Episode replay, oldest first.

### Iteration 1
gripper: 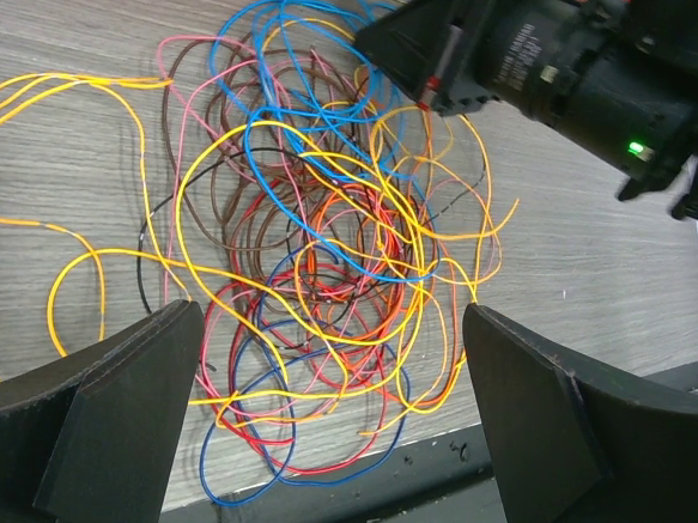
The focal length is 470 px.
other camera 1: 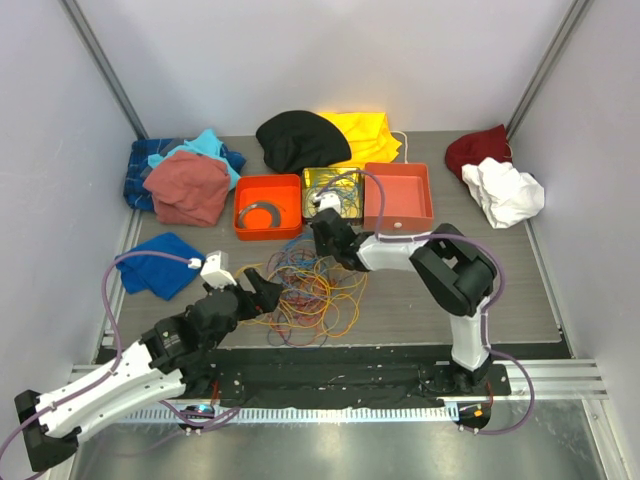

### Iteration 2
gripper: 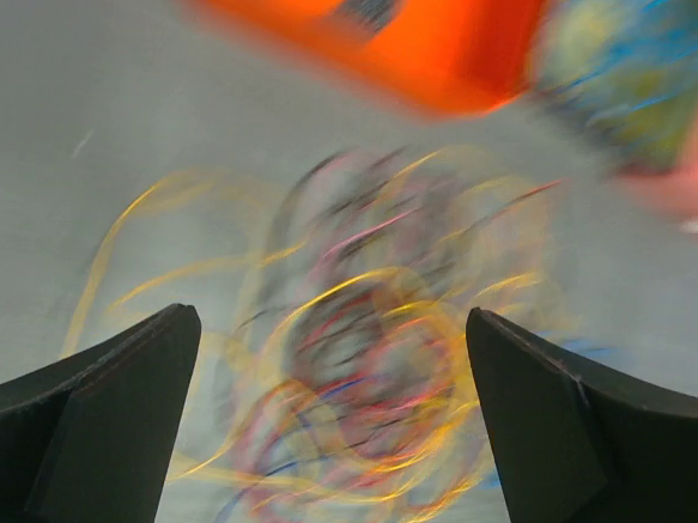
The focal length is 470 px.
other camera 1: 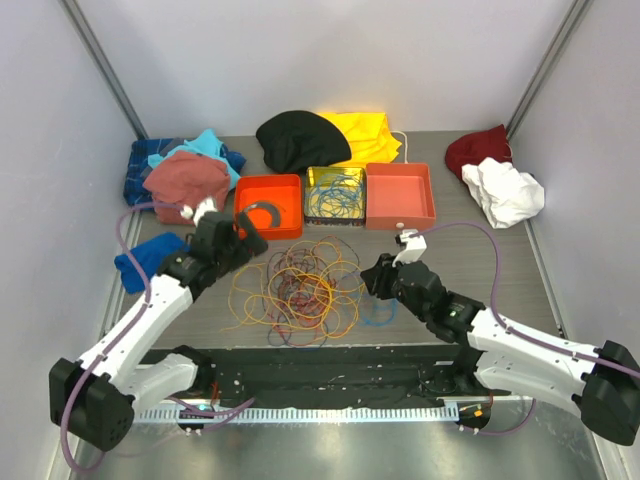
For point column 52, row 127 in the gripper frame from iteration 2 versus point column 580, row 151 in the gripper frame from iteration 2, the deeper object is point column 580, row 151 in the gripper frame from iteration 2.
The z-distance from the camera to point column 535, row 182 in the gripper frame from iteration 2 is 394 mm.
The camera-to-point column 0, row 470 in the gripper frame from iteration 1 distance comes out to 60 mm.
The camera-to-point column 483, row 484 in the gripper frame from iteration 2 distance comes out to 418 mm.
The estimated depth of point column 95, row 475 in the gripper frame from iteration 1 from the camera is 84 mm.
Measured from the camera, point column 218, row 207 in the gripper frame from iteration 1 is 262 mm away.
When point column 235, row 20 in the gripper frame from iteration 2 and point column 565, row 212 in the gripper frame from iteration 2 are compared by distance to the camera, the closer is point column 235, row 20 in the gripper frame from iteration 2.
